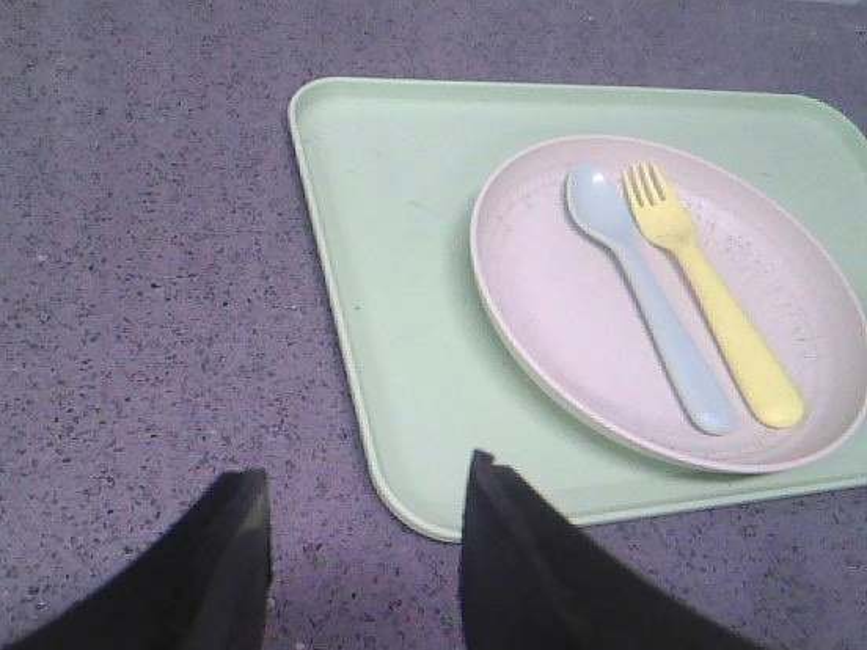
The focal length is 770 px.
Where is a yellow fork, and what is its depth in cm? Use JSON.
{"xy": [775, 401], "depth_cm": 34.9}
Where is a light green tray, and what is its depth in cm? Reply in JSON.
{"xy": [398, 154], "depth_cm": 41.5}
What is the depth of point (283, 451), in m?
0.30
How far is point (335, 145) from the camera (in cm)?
40.9
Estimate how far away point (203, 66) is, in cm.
42.7
